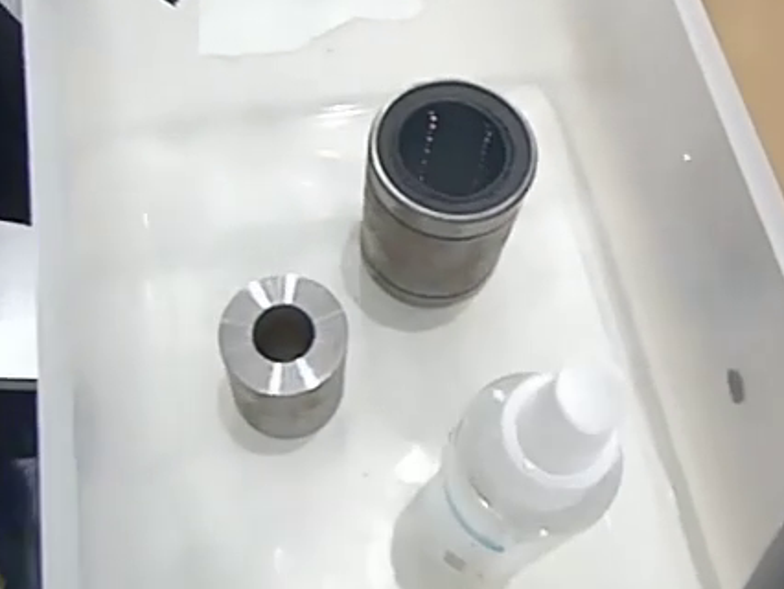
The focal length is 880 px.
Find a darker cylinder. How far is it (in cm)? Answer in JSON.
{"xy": [453, 155], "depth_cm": 29.5}
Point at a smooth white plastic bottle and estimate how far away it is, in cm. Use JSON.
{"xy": [527, 472], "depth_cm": 18.3}
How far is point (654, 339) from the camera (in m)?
0.310
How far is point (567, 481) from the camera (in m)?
0.182
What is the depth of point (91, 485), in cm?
28.1
